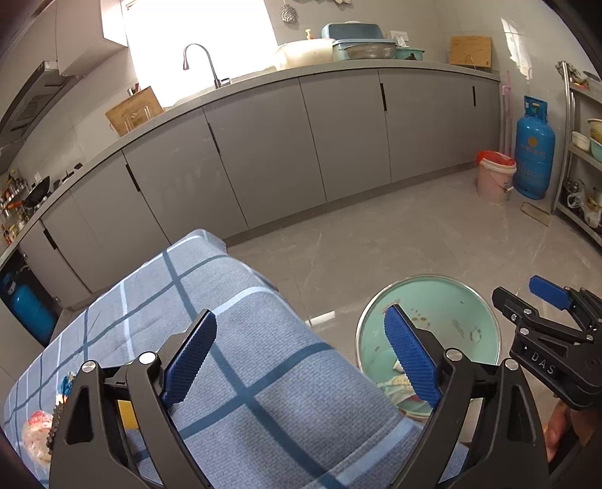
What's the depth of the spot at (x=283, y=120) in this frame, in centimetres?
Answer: 90.3 cm from the camera.
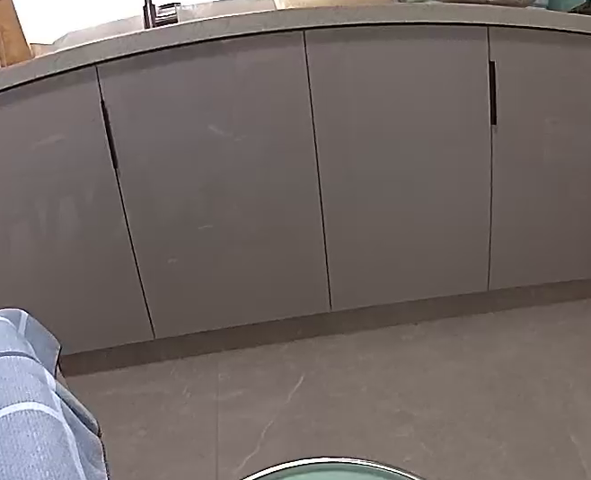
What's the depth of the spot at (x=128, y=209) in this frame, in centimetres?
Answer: 117.2 cm from the camera.
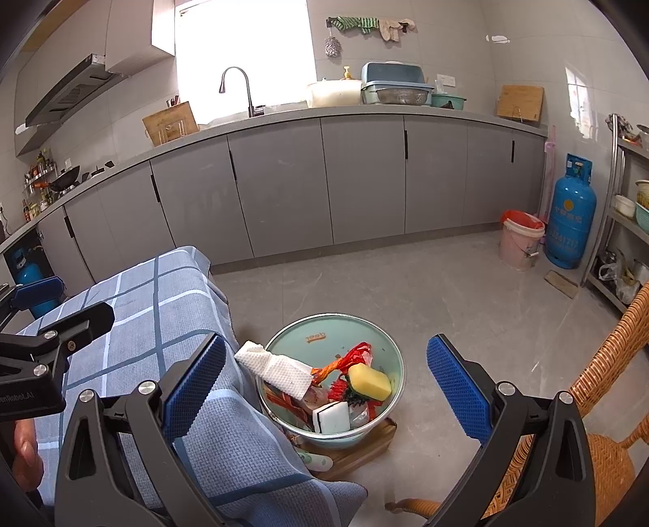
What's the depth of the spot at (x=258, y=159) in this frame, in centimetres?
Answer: 103.2 cm from the camera.
